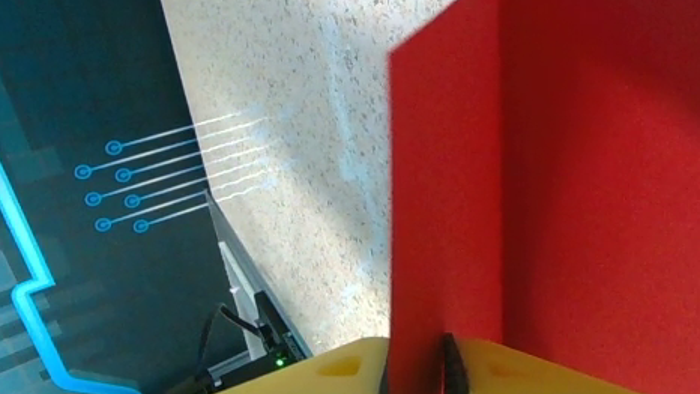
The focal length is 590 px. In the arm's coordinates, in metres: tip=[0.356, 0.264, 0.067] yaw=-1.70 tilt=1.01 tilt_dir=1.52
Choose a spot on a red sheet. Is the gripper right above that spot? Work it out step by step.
Red sheet: at (643, 121)
Going straight down, the gripper lands at: (432, 359)
Offset right in the picture ≈ -0.008 m (measured in the arm's xy plane; from this camera angle, the point appears right of the landing spot)
Offset up in the picture ≈ 0.023 m
Picture right, in the arm's axes = (cos(yaw), sin(yaw)) = (cos(-1.70), sin(-1.70)) = (-0.129, -0.992)
Picture up, in the arm's axes = (-sin(yaw), cos(yaw)) = (0.992, -0.129)
Move = offset right × picture right + offset up × picture up = -0.008 × (-0.129, -0.992) + 0.023 × (0.992, -0.129) = (0.024, 0.005) m
Target = tip + move = (0.356, 0.264) + (0.024, 0.005) = (0.380, 0.269) m
Length of the move = √(0.024² + 0.005²) = 0.025 m
Lined up (within 0.02 m)? 0.025 ≥ 0.02, so no
